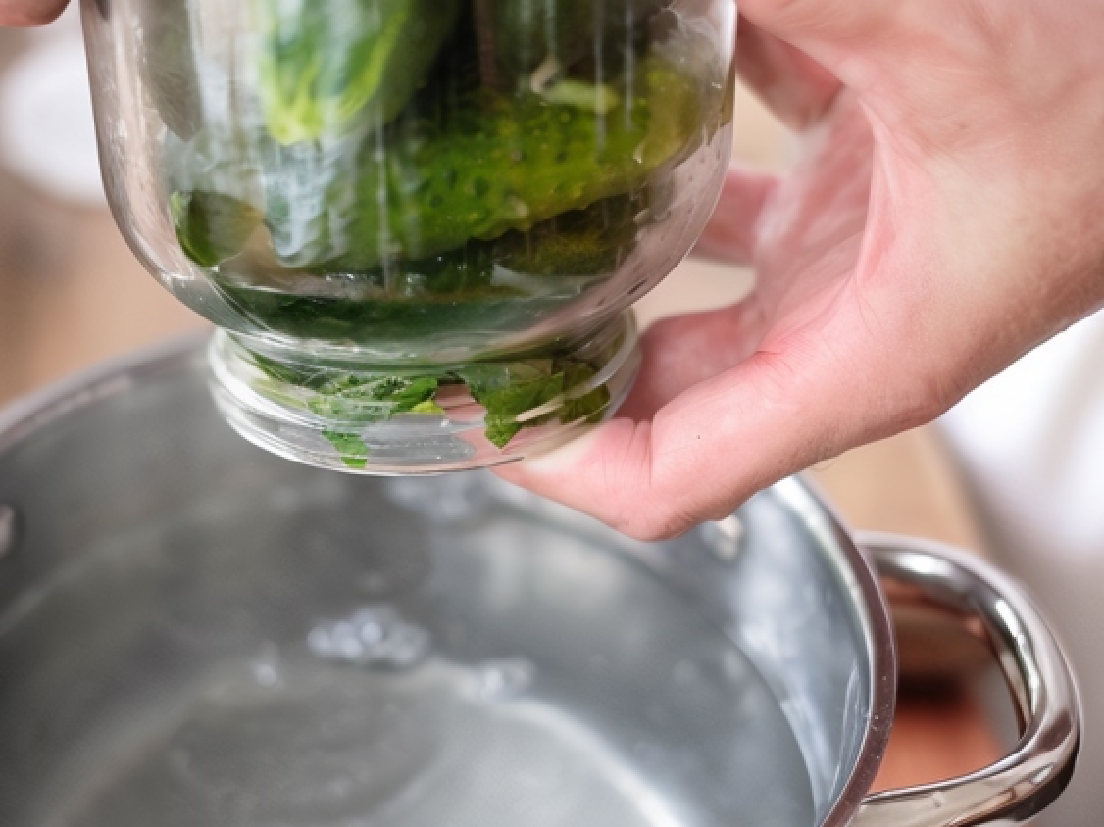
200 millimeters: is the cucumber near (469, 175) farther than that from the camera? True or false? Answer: true
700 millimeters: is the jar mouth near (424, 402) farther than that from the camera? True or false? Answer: false
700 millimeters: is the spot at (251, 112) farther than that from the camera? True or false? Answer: false
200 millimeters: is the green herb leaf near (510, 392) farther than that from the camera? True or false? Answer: true
